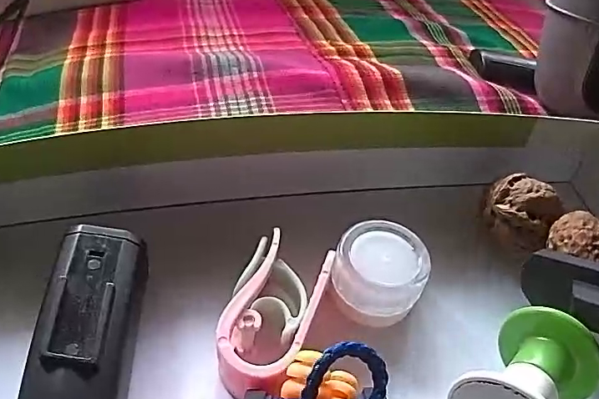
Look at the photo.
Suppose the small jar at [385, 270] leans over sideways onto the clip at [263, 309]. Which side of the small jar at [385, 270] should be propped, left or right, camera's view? Left.
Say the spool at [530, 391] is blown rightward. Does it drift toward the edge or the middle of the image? The edge.
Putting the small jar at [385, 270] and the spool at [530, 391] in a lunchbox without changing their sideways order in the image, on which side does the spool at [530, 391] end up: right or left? Right.
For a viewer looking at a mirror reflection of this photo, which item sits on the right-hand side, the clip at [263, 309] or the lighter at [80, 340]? The lighter.
